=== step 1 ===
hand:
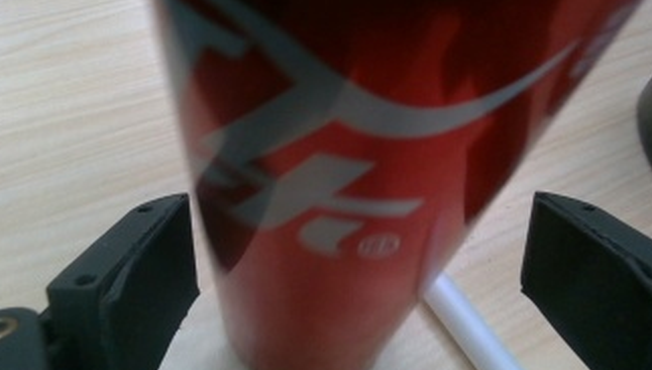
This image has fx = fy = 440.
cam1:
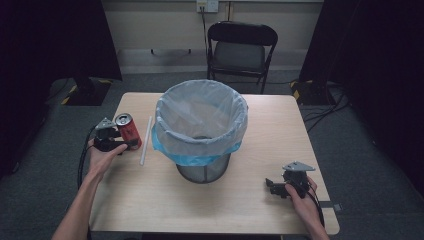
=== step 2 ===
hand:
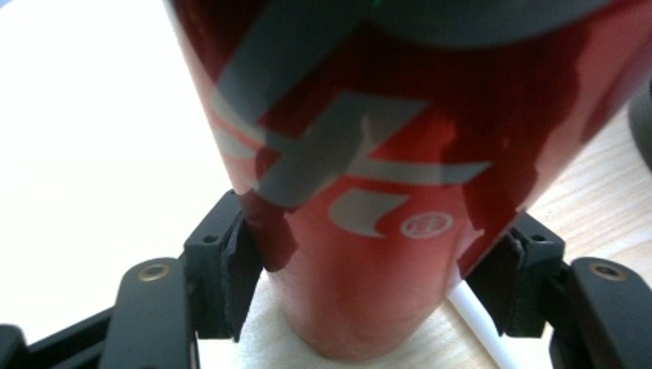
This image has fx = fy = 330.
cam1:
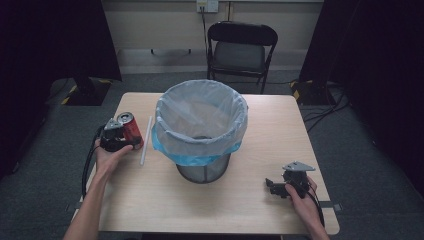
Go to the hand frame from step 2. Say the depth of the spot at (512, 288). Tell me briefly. Looks like 73 mm.
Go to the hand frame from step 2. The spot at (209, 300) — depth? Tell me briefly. About 70 mm.
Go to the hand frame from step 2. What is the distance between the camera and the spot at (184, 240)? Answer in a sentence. I'd estimate 140 mm.
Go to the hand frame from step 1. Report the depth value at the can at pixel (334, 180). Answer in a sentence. The camera is 60 mm from the can at pixel (334, 180).
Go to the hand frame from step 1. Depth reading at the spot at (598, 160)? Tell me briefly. Close to 211 mm.
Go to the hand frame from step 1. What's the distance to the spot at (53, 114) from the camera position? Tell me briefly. 189 mm or so.
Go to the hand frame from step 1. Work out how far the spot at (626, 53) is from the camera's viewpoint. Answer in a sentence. It's about 270 mm away.
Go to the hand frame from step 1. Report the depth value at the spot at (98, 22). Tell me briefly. Somewhere near 230 mm.
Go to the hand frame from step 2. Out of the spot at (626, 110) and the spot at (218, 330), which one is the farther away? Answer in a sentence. That's the spot at (626, 110).
